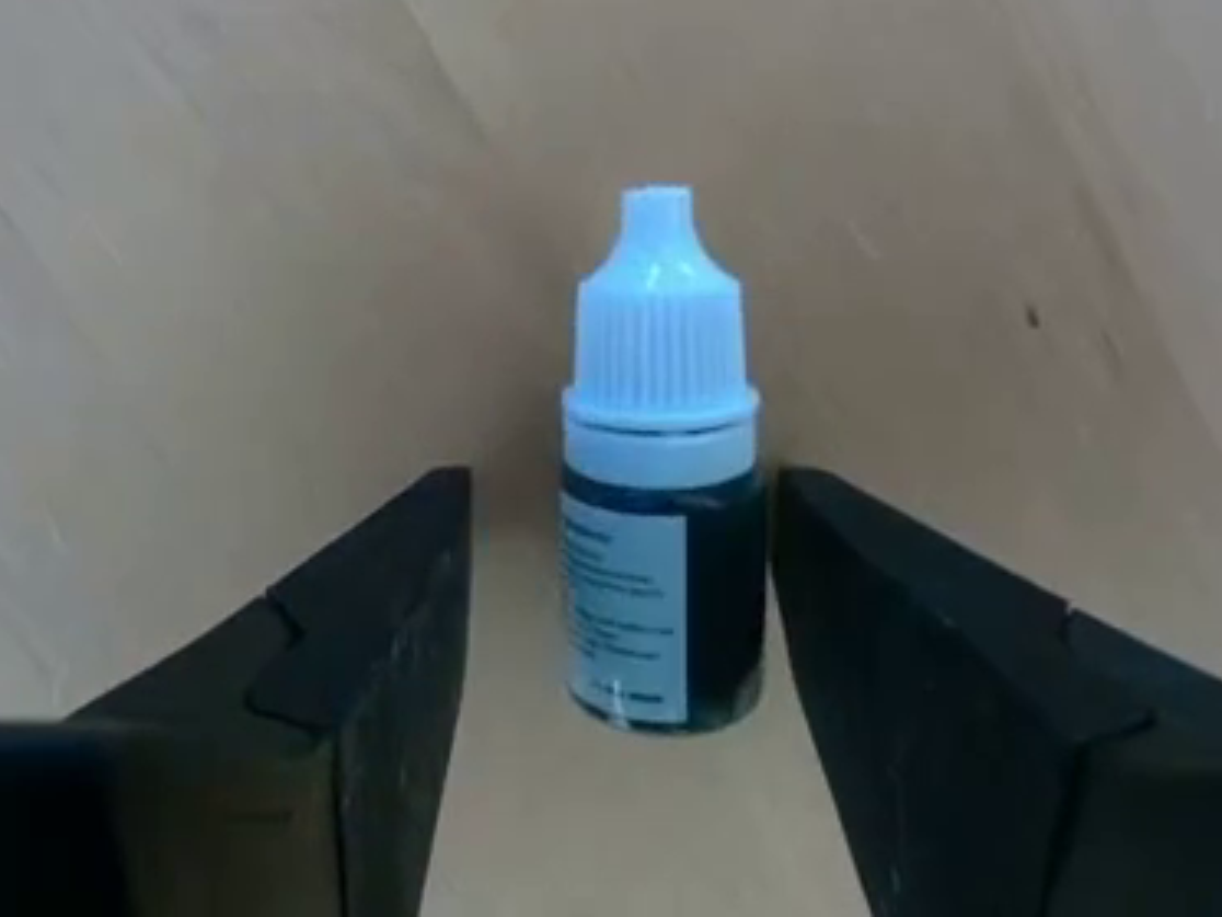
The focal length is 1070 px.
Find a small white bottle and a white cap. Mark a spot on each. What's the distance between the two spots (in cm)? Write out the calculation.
Small white bottle: at (661, 402), depth: about 9.0 cm
White cap: at (661, 307), depth: about 8.9 cm
Gap in the image plane: about 0.8 cm
Depth gap = 9.0 - 8.9 = 0.1 cm
Straight-line distance = sqrt(gap in the image plane^2 + depth gap^2) = sqrt(0.8^2 + 0.1^2) = 0.8 cm
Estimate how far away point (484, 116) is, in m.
0.098
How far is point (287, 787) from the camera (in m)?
0.054
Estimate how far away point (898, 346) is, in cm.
9.9
